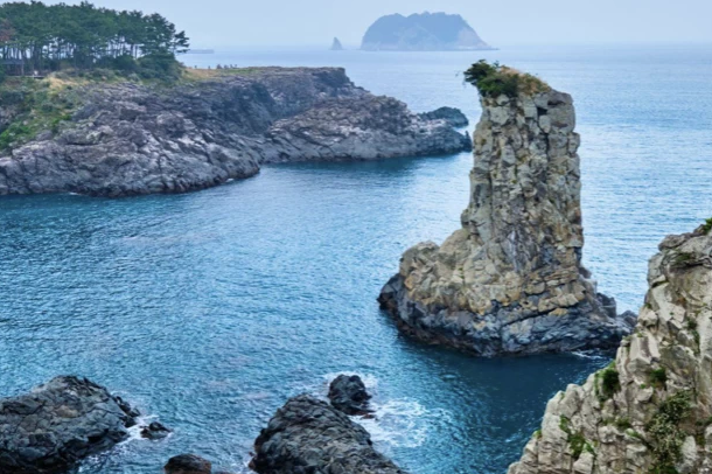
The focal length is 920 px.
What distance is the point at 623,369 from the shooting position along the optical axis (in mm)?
39894

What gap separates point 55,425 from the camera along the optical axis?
56469 millimetres

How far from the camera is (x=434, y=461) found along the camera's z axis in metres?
53.8

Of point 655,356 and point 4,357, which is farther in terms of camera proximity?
point 4,357

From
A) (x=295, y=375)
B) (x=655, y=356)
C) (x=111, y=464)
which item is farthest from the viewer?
(x=295, y=375)

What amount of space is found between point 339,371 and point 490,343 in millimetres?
11819

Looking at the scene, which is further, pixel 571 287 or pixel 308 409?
pixel 571 287

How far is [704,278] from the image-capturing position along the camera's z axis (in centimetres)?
3795

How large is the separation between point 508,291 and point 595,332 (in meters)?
7.30

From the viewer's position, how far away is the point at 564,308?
7043 cm

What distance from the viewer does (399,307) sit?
249 ft

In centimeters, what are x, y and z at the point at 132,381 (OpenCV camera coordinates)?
(-1529, 987, 6567)

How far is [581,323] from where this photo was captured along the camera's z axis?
69.8 m

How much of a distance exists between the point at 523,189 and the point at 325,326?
19.4 metres

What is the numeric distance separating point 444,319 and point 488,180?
11583 mm

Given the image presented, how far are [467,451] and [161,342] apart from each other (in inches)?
1105

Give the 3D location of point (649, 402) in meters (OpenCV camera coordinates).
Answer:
(12.48, 7.02, 38.71)

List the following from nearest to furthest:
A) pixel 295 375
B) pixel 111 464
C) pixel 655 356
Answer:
pixel 655 356 < pixel 111 464 < pixel 295 375

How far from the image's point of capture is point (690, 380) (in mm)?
37902

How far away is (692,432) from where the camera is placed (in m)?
37.6

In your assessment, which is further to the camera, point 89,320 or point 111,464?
point 89,320

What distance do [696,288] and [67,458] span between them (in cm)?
3632

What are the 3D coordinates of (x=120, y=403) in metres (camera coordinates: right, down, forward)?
(-15.03, 10.65, 61.52)
